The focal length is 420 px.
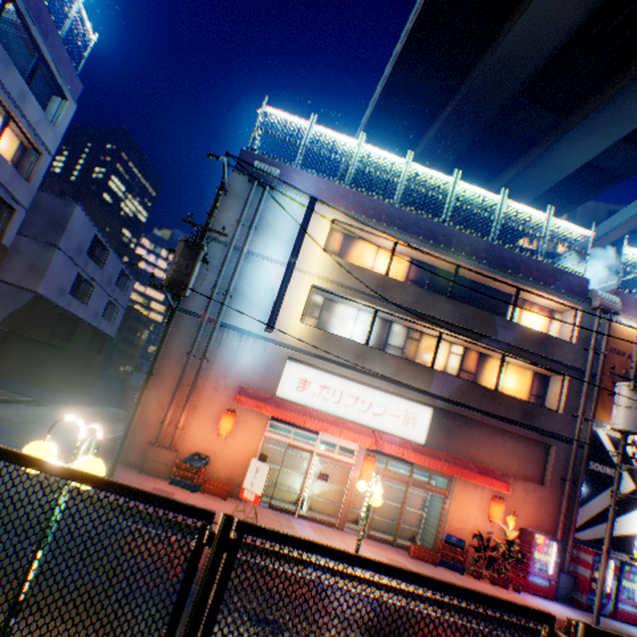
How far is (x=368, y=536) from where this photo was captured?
1530 cm

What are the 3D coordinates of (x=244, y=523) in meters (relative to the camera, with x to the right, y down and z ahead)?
(-0.50, 1.37, 2.72)

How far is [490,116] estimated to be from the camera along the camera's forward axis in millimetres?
27279

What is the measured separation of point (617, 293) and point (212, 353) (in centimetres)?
1744

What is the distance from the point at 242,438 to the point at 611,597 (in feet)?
47.5

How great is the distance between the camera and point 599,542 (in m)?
16.7

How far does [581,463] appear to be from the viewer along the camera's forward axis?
671 inches

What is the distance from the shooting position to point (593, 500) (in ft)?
55.6

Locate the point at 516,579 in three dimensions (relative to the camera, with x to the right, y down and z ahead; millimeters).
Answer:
(7117, 9480, 15448)

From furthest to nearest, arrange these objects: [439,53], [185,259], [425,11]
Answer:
[439,53] → [425,11] → [185,259]

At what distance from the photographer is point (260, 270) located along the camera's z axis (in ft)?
53.5

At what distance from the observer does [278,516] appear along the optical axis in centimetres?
1380

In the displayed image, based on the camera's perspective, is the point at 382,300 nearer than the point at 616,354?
Yes

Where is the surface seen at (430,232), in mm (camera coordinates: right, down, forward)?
(4566, -3491, 18181)

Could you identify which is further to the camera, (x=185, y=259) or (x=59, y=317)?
(x=59, y=317)

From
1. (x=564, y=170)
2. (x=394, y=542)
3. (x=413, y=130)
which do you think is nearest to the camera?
(x=394, y=542)

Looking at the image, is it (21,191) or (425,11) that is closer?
(21,191)

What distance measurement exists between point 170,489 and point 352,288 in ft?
31.9

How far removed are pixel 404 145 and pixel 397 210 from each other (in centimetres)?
1843

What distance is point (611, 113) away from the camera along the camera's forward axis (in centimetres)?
2499

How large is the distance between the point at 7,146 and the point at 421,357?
19964 millimetres

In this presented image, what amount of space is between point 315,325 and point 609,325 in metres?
12.3

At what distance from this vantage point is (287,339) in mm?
15979
